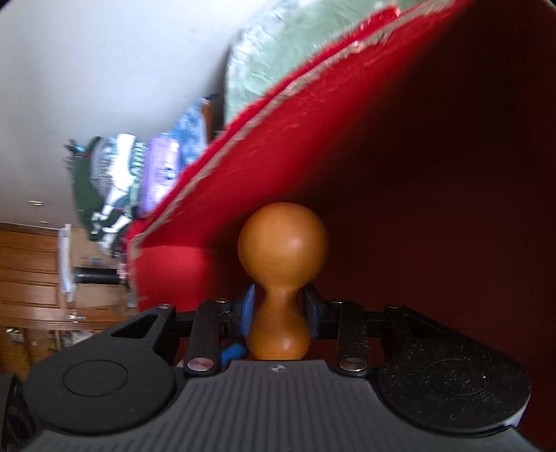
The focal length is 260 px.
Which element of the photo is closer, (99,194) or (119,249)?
(99,194)

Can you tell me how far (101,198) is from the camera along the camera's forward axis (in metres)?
0.49

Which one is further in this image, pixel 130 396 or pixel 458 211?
pixel 458 211

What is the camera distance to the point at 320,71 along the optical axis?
0.07m

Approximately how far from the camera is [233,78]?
0.36 metres

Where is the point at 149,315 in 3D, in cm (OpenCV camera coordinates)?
(-4.5, 3.1, 7.8)

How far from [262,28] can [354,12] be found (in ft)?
0.57

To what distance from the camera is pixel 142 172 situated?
18.27 inches

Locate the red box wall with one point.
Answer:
[348,139]

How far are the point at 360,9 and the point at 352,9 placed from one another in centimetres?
1.1

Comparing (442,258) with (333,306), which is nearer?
(333,306)

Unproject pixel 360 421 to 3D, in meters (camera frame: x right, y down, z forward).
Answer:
(0.015, 0.036, 0.035)

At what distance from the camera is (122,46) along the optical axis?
1.161 ft

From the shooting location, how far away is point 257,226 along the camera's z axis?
0.409ft

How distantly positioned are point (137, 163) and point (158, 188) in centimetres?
19.1

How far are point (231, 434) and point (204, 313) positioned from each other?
57 millimetres

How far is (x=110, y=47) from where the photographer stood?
34.6 cm

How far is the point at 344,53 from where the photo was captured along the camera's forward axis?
63 mm
